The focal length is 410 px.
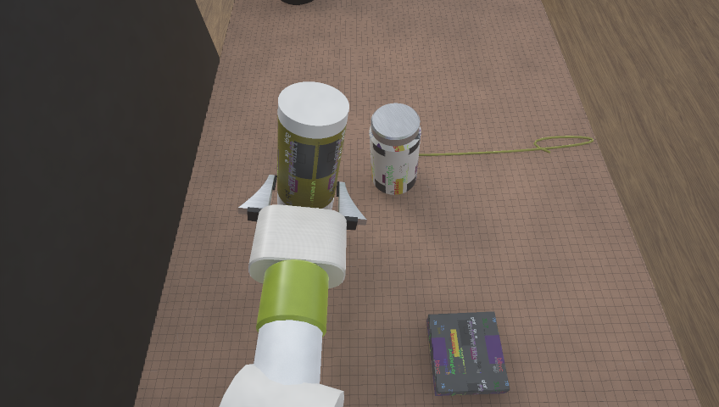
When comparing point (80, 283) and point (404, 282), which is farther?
point (80, 283)

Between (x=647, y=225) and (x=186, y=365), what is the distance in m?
1.612

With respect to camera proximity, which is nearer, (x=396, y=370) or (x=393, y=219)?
(x=396, y=370)

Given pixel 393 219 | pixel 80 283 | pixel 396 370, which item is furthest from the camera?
pixel 80 283

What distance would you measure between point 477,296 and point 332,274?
0.198m

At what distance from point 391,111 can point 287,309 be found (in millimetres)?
265

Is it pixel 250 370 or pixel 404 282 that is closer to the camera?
pixel 250 370

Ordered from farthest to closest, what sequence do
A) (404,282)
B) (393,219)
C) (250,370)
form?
(393,219), (404,282), (250,370)

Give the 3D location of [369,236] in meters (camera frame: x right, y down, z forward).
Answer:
(0.013, 0.042, 0.535)

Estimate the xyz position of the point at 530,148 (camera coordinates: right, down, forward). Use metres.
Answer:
(0.243, -0.078, 0.588)

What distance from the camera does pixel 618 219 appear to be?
0.527 meters

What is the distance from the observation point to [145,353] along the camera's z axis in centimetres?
82.1

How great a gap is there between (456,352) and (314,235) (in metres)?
0.195

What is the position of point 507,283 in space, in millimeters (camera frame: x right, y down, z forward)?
(176, 95, 492)

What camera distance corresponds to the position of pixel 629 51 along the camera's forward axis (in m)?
1.970

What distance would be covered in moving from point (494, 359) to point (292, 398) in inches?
9.13

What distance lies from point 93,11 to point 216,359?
63.0 cm

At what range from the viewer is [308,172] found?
1.348 ft

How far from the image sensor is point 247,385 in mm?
291

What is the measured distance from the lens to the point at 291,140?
385 mm

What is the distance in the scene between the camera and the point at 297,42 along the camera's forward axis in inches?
29.36

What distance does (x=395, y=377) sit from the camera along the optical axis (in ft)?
1.460

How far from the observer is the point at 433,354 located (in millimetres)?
430
